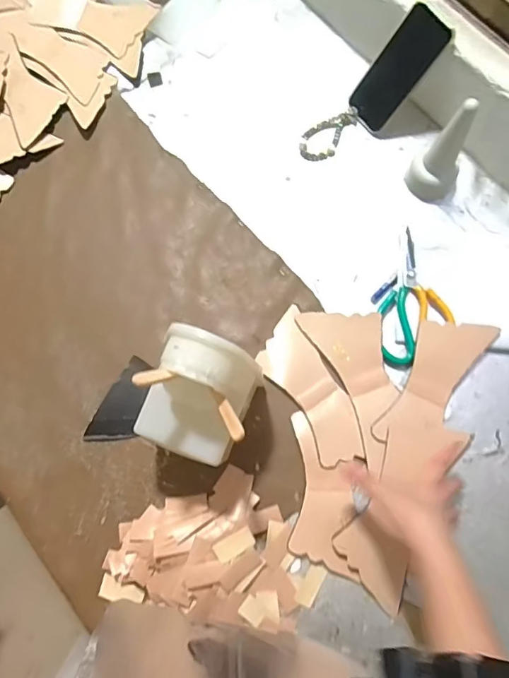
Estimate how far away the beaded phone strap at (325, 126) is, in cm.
71.8
